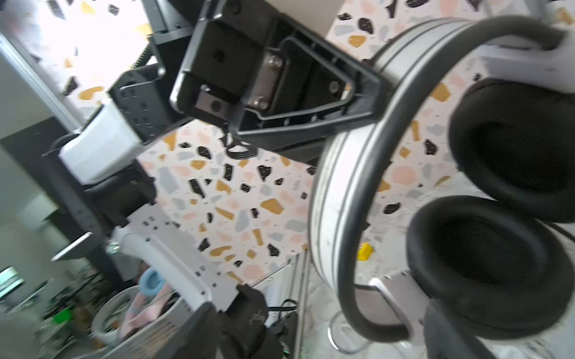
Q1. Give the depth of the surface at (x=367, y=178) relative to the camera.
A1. 4.1 inches.

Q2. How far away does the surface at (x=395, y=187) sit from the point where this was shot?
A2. 27.3 inches.

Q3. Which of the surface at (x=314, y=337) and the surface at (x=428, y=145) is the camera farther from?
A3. The surface at (x=428, y=145).

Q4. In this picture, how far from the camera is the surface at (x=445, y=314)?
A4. 3.0 inches.

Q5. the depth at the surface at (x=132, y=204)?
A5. 17.4 inches.

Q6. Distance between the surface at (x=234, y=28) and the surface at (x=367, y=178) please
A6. 3.9 inches.

